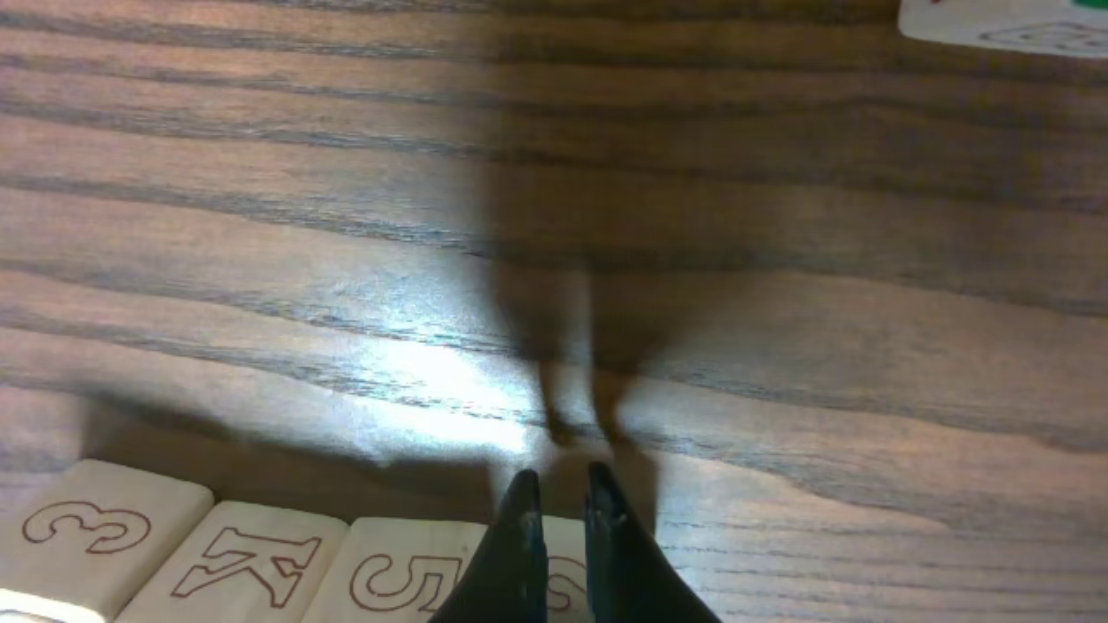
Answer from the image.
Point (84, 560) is 2.2 centimetres above the table.
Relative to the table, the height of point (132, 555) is 1.9 centimetres.
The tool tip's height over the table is 1.7 centimetres.
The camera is 9.3 centimetres above the table.
